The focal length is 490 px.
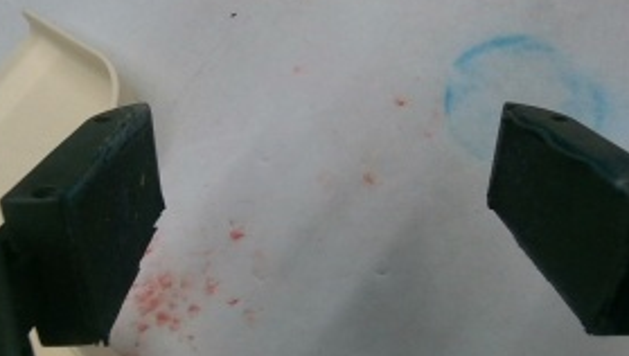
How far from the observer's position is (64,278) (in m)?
0.076

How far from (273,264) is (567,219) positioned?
0.290 ft

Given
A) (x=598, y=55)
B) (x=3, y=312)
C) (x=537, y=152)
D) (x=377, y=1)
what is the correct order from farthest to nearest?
1. (x=377, y=1)
2. (x=598, y=55)
3. (x=537, y=152)
4. (x=3, y=312)

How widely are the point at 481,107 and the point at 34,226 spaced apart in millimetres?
130

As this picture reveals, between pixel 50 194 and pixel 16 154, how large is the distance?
0.487 feet

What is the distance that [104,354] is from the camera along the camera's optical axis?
14.7 centimetres

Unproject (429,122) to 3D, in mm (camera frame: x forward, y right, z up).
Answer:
(158, 37, 18)

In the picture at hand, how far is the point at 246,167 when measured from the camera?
0.551ft

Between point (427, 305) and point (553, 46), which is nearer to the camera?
point (427, 305)

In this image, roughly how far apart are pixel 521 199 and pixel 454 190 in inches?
1.95

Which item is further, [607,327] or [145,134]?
[145,134]

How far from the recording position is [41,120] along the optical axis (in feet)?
0.662

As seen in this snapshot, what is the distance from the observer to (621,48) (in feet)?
0.500

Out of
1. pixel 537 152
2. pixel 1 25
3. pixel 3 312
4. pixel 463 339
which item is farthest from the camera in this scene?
pixel 1 25

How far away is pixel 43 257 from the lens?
0.075 meters

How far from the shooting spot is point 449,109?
0.158m

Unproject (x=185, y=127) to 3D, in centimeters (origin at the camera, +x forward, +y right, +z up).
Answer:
(18.2, -4.8, 1.9)

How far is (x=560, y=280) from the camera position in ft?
0.286

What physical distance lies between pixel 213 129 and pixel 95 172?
0.321ft

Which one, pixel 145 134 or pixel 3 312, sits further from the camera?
pixel 145 134

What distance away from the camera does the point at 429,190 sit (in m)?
0.148

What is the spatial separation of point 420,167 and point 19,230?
0.364 feet

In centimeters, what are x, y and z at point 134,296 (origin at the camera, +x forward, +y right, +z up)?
(15.8, -5.9, -3.8)
